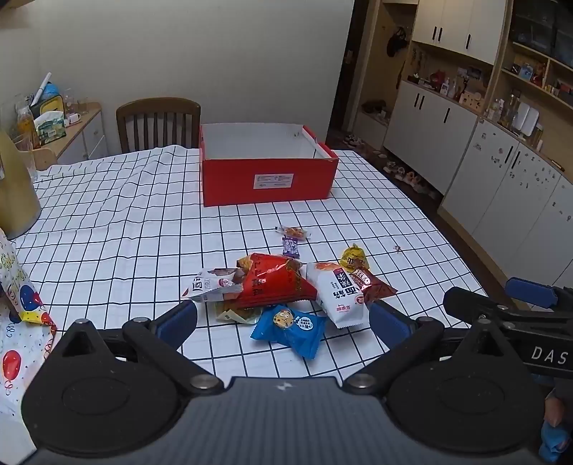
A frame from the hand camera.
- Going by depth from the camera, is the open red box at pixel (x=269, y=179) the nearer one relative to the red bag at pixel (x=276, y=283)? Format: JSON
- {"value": false}
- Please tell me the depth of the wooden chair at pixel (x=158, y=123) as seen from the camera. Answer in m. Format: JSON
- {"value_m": 1.153}
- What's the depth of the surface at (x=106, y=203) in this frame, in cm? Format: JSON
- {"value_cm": 48.5}
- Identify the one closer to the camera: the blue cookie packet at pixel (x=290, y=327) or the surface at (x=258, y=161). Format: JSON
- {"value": "blue cookie packet at pixel (x=290, y=327)"}
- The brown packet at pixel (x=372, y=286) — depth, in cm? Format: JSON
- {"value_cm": 34.8}
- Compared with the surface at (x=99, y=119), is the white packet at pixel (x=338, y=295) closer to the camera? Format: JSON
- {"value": true}
